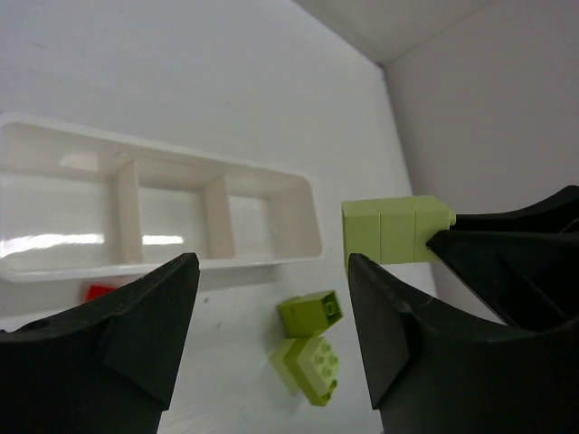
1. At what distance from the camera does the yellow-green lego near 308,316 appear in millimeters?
368 mm
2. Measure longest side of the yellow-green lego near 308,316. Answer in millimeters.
63 mm
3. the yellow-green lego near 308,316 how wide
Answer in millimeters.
43 mm
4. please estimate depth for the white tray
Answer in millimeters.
279 mm
